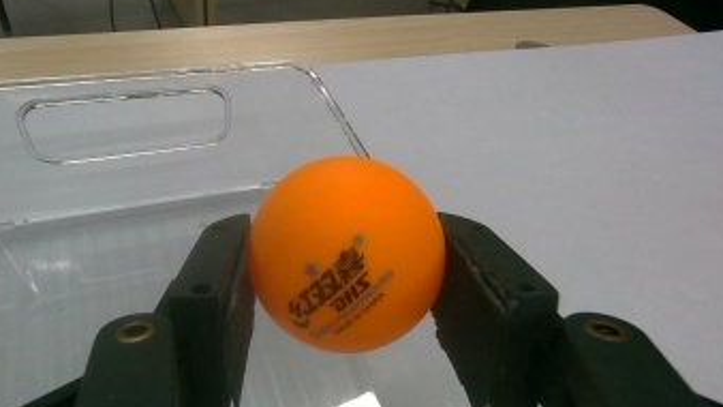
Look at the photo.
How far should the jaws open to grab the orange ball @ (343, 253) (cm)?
Something like 3.3 centimeters.

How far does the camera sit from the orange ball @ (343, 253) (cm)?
Depth: 6.8 centimeters.

